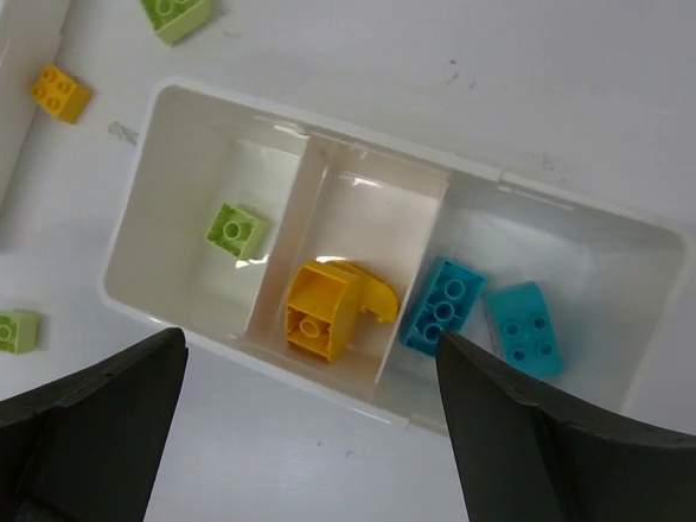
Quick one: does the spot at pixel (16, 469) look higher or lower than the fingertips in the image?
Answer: lower
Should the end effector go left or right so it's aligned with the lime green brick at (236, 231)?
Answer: left
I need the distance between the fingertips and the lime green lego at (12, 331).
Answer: 13.4 in
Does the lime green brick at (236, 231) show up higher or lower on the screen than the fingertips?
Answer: higher
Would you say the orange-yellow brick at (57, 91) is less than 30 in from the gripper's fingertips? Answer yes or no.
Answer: yes
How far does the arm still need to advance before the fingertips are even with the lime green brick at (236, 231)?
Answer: 6.5 in
